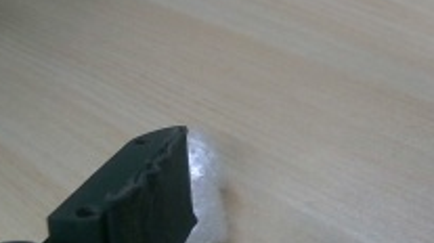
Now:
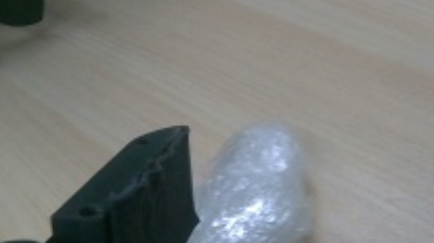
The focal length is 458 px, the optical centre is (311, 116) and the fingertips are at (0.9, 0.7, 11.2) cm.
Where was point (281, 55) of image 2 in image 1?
[209, 60]
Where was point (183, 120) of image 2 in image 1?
[108, 129]
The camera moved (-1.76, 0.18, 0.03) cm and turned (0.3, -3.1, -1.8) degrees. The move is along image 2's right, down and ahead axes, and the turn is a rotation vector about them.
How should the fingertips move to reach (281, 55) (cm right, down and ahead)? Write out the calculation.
In image 1: (209, 60)
Lens distortion: small
Without the rotation = (209, 60) rotated by (-0.3, 3.1, 1.8) degrees = (237, 60)
Parallax in x = 237 − 281 = -44 px
Pixels from centre = 237 − 311 = -74 px
Depth = (focal length × move right − pixels from centre × move ahead) / parallax = (458 × (-1.76) − (-74) × 0.03) / (-44) = (-806.08 − (-2.22)) / (-44) = -803.86 / (-44) = 18.3 cm
Right of the camera = (x − centre x) × depth / focal length = (281 − 311) × 18.3 / 458 = -1.2 cm
Down from the camera = (y − centre y) × depth / focal length = (55 − 116) × 18.3 / 458 = -2.4 cm
Offset = (right, down, depth) − fingertips = (-1.2, -2.4, 18.3) − (0.9, 0.7, 11.2) = (-2.1, -3.1, 7.1) cm
Between the fingers? no
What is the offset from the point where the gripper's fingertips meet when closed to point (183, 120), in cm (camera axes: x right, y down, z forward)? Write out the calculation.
In image 1: (108, 129)
Lens distortion: small
Without the rotation = (108, 129) rotated by (-0.3, 3.1, 1.8) degrees = (137, 125)
Parallax in x = 137 − 183 = -46 px
Pixels from centre = 137 − 311 = -174 px
Depth = (focal length × move right − pixels from centre × move ahead) / parallax = (458 × (-1.76) − (-174) × 0.03) / (-46) = (-806.08 − (-5.22)) / (-46) = -800.86 / (-46) = 17.4 cm
Right of the camera = (x − centre x) × depth / focal length = (183 − 311) × 17.4 / 458 = -4.9 cm
Down from the camera = (y − centre y) × depth / focal length = (120 − 116) × 17.4 / 458 = 0.2 cm
Offset = (right, down, depth) − fingertips = (-4.9, 0.2, 17.4) − (0.9, 0.7, 11.2) = (-5.8, -0.5, 6.2) cm
Between the fingers? no
